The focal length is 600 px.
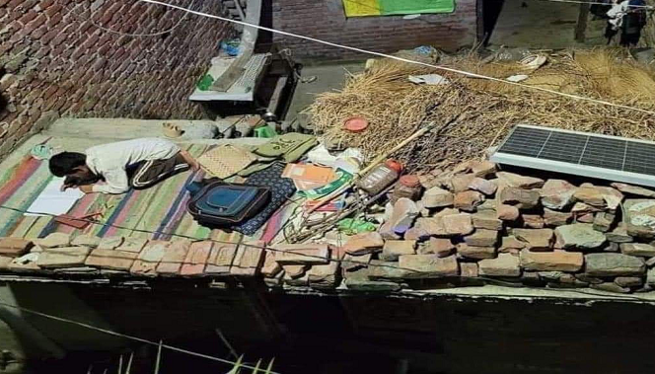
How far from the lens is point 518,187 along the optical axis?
4.82 meters

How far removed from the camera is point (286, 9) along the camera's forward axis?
11410mm

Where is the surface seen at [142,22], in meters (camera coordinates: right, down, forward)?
(-2.77, -2.47, 8.99)

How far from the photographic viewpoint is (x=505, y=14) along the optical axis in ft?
41.8

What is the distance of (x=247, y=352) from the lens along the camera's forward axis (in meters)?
6.52

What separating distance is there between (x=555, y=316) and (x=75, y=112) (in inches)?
247

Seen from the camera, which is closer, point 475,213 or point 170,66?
point 475,213

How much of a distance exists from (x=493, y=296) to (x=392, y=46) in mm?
7651

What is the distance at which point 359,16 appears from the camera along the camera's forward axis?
36.9ft

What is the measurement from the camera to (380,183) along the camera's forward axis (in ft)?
18.2

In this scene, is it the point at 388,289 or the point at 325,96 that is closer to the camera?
the point at 388,289

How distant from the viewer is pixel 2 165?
6.90 metres

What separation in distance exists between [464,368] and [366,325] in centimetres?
127

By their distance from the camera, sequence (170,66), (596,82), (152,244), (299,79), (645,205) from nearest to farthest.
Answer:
(645,205)
(152,244)
(596,82)
(170,66)
(299,79)

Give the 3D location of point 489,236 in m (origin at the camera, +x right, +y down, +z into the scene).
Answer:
(1.27, 0.38, 4.67)

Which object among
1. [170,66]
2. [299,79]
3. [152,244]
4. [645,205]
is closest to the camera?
[645,205]

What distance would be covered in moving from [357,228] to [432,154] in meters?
1.15

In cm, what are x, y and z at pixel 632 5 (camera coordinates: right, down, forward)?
(491, -292, 962)

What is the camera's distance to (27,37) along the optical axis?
279 inches

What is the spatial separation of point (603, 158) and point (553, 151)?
376mm

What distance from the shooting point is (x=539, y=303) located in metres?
4.91

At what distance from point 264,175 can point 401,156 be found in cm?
145
